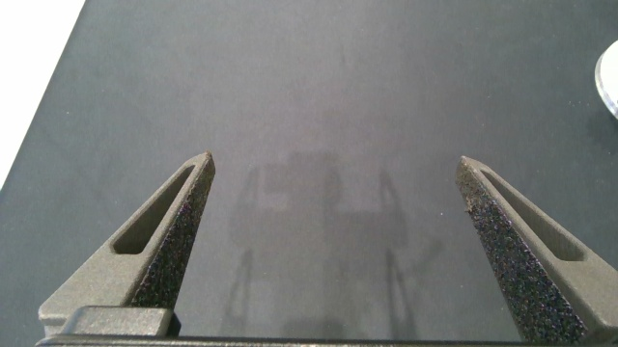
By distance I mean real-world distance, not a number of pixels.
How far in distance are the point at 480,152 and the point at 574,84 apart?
134 millimetres

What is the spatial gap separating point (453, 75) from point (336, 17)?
13.9 centimetres

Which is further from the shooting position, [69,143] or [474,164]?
[69,143]

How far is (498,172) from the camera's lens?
0.265 meters

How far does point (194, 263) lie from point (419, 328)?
0.167m

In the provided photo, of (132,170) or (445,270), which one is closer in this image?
(445,270)

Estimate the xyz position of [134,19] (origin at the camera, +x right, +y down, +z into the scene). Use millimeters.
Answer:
(-191, -168, 340)

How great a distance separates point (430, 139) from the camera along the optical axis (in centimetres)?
27.8

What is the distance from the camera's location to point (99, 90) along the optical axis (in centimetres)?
29.9

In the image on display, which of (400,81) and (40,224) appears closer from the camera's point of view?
(40,224)

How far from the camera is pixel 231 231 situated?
243mm

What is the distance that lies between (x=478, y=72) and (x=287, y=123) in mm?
199

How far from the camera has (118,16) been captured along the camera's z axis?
1.122 feet

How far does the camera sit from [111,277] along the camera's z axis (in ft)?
0.229

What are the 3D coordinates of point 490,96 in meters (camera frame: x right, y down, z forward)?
(0.174, -0.073, 0.298)

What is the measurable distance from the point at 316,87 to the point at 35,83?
0.274 metres

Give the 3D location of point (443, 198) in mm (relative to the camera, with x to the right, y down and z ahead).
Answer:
(110, 21, 255)

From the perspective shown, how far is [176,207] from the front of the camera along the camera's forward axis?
0.092 metres

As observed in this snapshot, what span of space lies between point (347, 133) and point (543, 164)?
0.171 m

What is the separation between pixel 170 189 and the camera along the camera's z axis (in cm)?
9.9

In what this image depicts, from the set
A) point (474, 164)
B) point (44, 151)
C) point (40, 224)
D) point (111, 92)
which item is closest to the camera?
point (474, 164)

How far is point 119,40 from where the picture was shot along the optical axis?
327 millimetres

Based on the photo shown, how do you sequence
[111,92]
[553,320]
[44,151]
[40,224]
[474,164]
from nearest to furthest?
[553,320] → [474,164] → [40,224] → [44,151] → [111,92]
